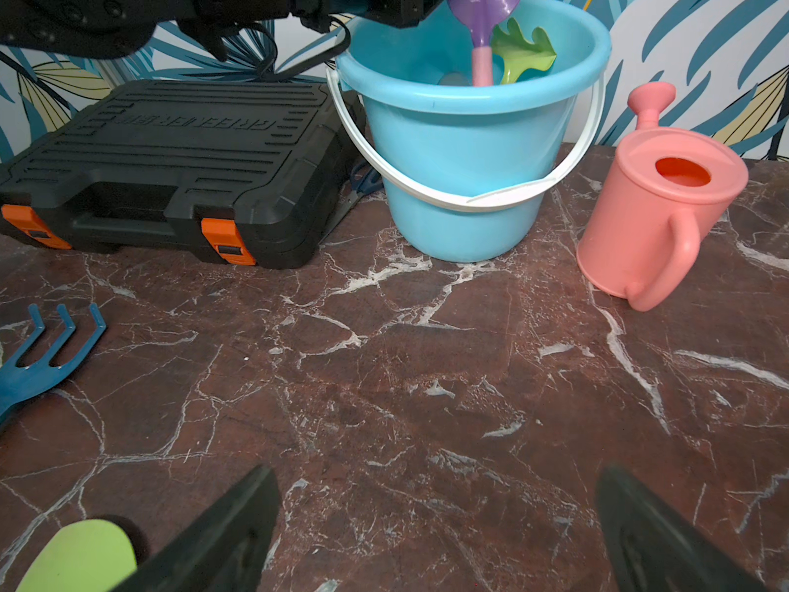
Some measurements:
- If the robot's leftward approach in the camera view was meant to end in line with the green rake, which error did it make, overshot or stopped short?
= overshot
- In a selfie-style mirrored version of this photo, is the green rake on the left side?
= yes
